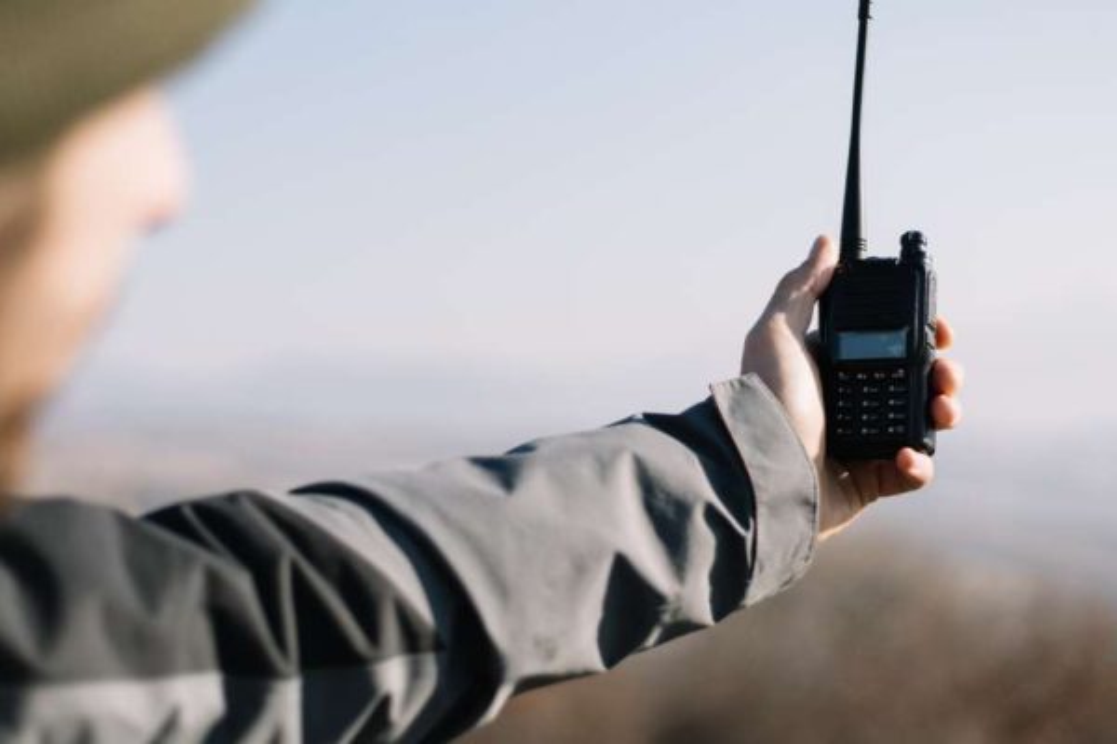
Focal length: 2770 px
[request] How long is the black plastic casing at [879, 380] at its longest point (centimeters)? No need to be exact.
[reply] Approx. 13 centimeters
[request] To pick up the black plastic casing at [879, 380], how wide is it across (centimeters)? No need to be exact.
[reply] Approx. 6 centimeters
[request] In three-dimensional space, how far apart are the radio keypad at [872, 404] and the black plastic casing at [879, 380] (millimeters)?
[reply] Approx. 22 millimeters
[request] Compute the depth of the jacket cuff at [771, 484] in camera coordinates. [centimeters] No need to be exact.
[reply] Approx. 143 centimeters
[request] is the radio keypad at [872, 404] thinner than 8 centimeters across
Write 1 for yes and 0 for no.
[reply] 1
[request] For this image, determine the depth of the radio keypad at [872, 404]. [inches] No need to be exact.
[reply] Approx. 61 inches
